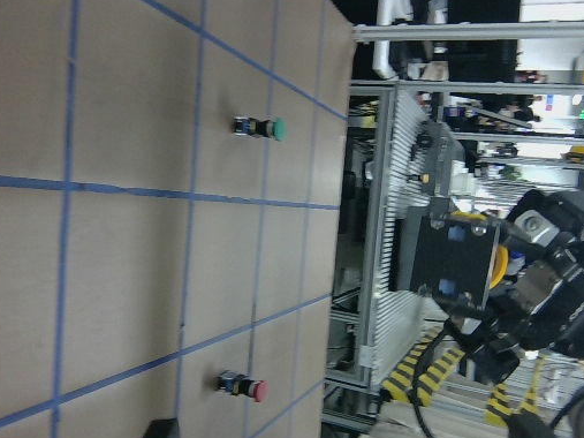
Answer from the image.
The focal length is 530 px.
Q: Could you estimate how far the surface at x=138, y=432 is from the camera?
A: That's 74.0 cm.
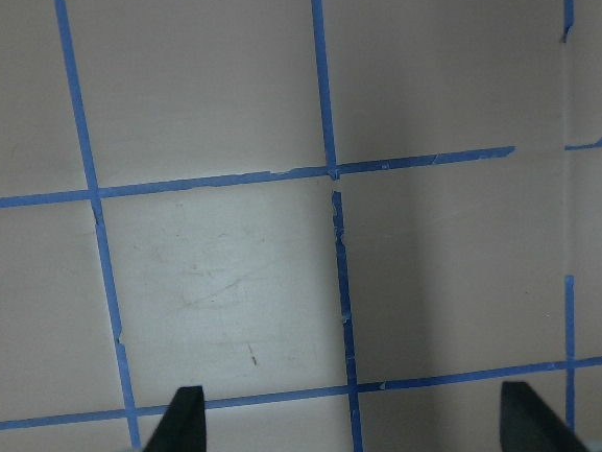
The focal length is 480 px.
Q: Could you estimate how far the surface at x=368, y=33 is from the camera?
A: That's 46.7 cm.
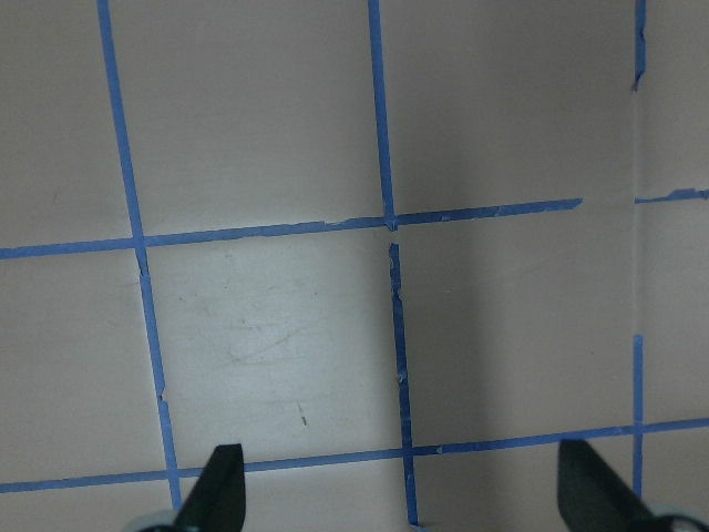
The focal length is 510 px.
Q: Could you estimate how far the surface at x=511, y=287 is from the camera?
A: That's 50.9 cm.
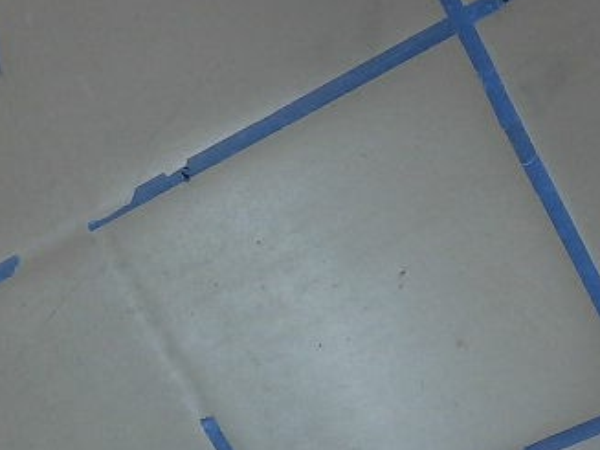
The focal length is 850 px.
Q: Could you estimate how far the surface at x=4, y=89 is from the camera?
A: That's 51.8 cm.
